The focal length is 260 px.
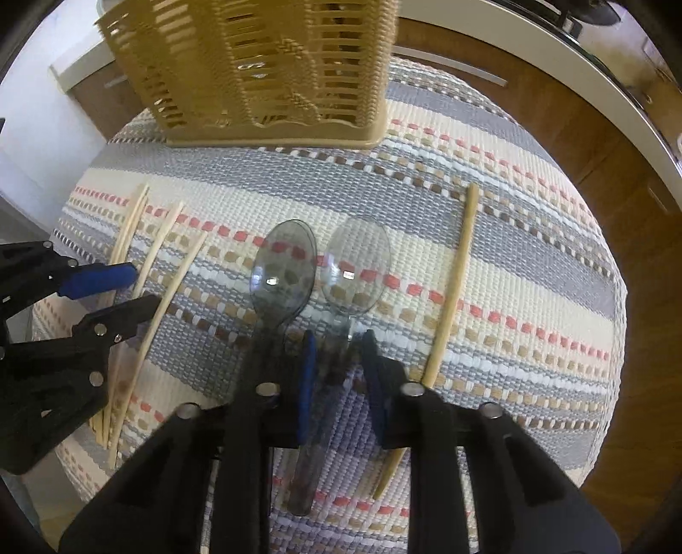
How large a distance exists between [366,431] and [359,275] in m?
0.083

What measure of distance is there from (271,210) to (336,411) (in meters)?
0.119

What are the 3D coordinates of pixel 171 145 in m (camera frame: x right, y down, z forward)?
(-0.145, -0.115, 0.171)

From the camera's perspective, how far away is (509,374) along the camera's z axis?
12.1 cm

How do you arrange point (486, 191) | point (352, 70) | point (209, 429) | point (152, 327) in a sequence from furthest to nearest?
point (486, 191) > point (152, 327) > point (352, 70) > point (209, 429)

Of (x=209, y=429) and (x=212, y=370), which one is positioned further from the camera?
(x=212, y=370)

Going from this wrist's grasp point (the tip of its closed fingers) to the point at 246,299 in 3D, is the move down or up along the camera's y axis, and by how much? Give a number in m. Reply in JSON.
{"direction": "up", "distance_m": 0.025}

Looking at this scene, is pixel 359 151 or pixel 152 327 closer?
pixel 152 327

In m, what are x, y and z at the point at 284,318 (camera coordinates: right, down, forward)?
(-0.028, 0.021, 0.130)

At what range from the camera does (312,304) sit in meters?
0.135

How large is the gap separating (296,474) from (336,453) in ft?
0.085

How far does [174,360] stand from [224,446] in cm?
10.1

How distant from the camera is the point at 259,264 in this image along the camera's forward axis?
0.447 ft

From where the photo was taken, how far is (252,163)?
6.40 inches

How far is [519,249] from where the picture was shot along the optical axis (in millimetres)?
142

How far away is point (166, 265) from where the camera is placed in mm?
142

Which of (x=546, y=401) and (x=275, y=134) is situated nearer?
(x=546, y=401)

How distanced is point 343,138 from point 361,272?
0.093m

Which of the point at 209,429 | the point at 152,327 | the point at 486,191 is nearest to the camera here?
the point at 209,429

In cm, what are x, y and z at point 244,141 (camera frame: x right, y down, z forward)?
(-7.0, -10.0, 16.4)

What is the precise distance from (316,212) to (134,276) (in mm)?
129

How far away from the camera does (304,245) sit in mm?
139

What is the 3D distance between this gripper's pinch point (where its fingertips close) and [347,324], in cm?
1.4

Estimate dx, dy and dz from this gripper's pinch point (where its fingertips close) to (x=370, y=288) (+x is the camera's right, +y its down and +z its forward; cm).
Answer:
(1.5, -3.1, 0.8)

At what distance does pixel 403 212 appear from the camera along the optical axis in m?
0.150

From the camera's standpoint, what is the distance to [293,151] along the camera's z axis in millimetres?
164

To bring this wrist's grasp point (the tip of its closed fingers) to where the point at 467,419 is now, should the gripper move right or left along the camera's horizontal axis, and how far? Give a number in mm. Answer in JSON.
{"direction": "right", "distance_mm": 37}
